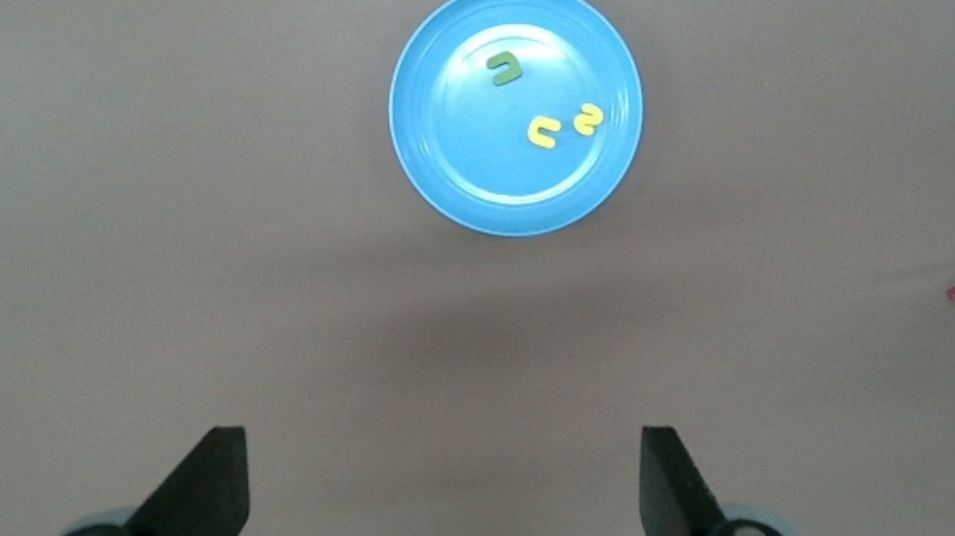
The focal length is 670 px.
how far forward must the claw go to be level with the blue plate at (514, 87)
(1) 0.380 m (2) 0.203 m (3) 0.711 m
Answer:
(1) 0.380 m
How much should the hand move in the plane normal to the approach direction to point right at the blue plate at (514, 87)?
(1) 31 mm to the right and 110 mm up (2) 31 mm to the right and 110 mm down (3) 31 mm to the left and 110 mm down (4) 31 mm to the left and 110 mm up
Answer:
(1) 31 mm to the right and 110 mm up
